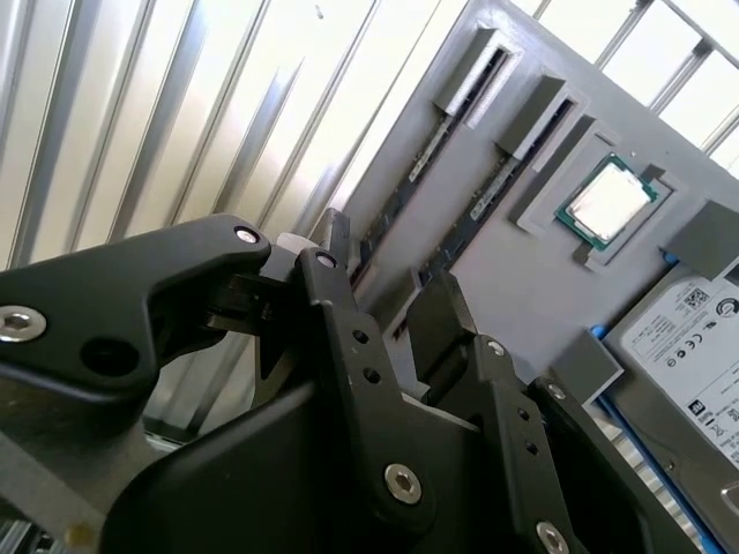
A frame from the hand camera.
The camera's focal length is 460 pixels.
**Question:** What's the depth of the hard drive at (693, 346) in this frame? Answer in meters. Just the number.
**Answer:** 0.221

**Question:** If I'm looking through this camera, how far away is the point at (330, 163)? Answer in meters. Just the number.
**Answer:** 0.219

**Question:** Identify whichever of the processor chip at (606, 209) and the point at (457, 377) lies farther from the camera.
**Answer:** processor chip at (606, 209)

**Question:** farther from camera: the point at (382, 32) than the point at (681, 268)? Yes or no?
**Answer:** No

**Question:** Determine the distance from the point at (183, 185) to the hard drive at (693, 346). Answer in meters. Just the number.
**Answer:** 0.261

